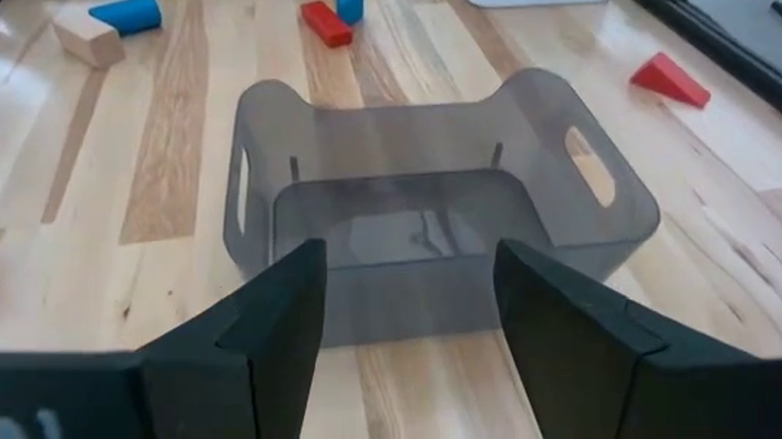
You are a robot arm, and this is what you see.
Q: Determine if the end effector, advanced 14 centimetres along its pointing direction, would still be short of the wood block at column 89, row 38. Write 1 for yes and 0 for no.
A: 1
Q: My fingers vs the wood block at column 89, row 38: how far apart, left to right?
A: left 25.6 centimetres
